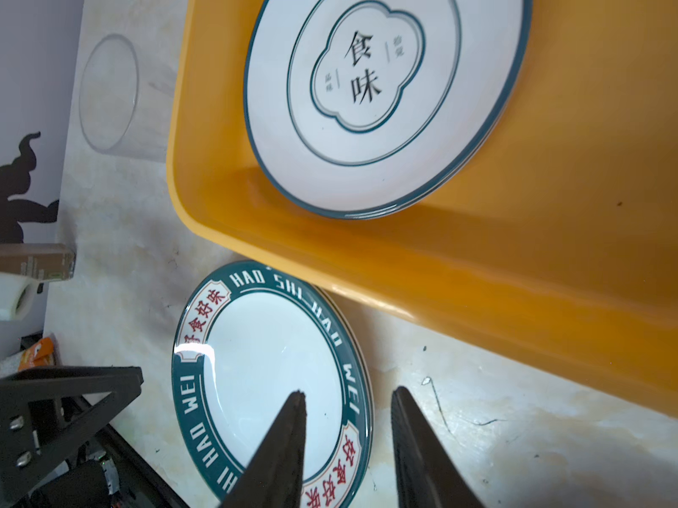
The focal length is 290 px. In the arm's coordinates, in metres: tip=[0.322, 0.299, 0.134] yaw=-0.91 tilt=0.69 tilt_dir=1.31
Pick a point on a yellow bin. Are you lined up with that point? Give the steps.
Yellow bin: pixel (524, 282)
Going straight down, the gripper lands at: (421, 327)
Error right in the picture ≈ 0.064 m
Error up in the picture ≈ 0.032 m
Picture right, in the arm's axes = (cos(yaw), sin(yaw)) = (cos(-0.91), sin(-0.91)) = (0.614, -0.790)
Picture up, in the arm's axes = (-sin(yaw), cos(yaw)) = (0.790, 0.614)
Move = error right × picture right + error up × picture up = 0.064 × (0.614, -0.790) + 0.032 × (0.790, 0.614) = (0.065, -0.031) m
Target = tip + move = (0.322, 0.299) + (0.065, -0.031) = (0.387, 0.268) m
Distance to move = √(0.065² + (-0.031)²) = 0.072 m
Lined up (within 0.02 m)? 0.072 ≥ 0.02, so no
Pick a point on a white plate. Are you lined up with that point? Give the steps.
White plate: pixel (375, 100)
Going straight down, the gripper lands at: (421, 327)
Error right in the picture ≈ -0.020 m
Error up in the picture ≈ 0.145 m
Picture right, in the arm's axes = (cos(yaw), sin(yaw)) = (cos(-0.91), sin(-0.91)) = (0.614, -0.790)
Picture up, in the arm's axes = (-sin(yaw), cos(yaw)) = (0.790, 0.614)
Move = error right × picture right + error up × picture up = -0.020 × (0.614, -0.790) + 0.145 × (0.790, 0.614) = (0.102, 0.105) m
Target = tip + move = (0.322, 0.299) + (0.102, 0.105) = (0.424, 0.404) m
Distance to move = √(0.102² + 0.105²) = 0.146 m
Lined up (within 0.02 m)? 0.146 ≥ 0.02, so no
